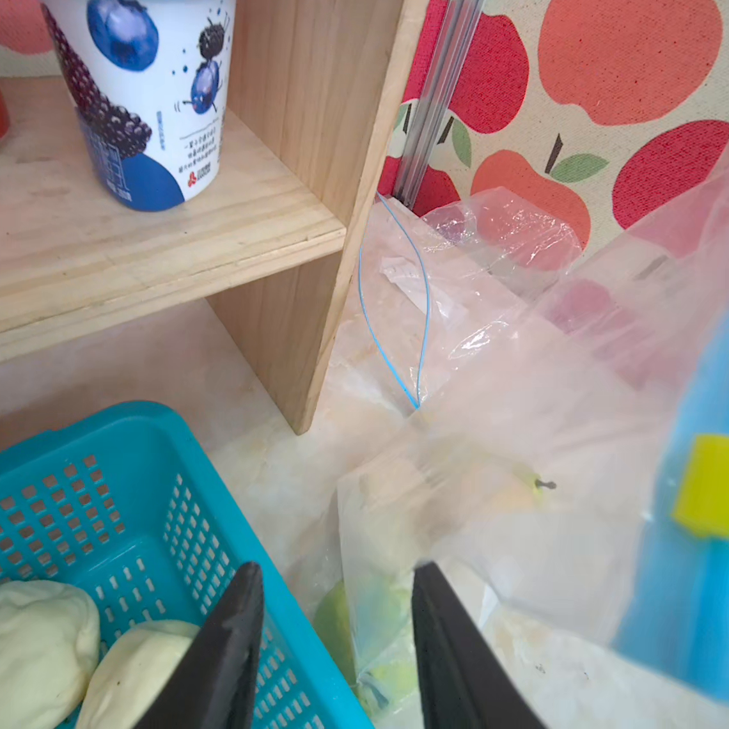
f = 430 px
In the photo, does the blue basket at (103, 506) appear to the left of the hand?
Yes
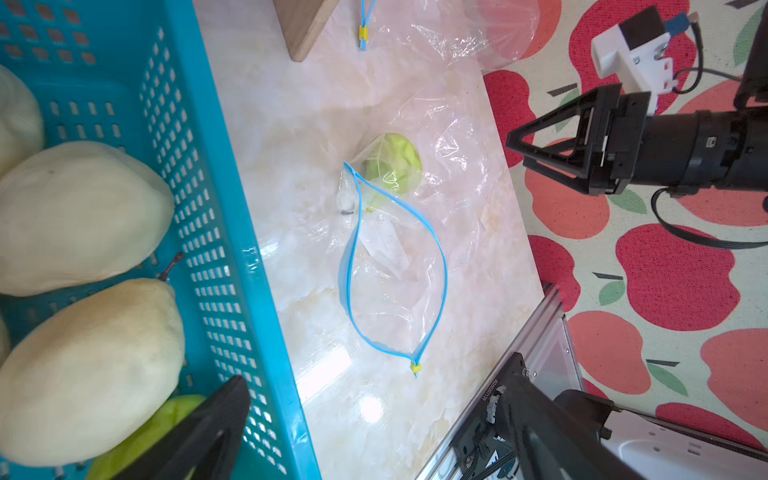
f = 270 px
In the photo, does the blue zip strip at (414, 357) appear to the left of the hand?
No
